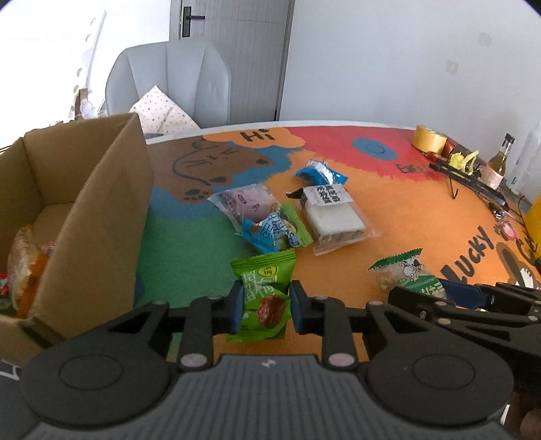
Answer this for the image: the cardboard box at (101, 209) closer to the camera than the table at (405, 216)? Yes
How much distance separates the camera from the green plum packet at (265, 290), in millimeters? Roughly 142 millimeters
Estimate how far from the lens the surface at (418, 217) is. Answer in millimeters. Roughly 292 millimeters
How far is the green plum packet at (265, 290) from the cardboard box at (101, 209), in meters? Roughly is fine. Roughly 0.11 meters
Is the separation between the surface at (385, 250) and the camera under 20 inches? Yes
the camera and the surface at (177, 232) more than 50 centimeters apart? No
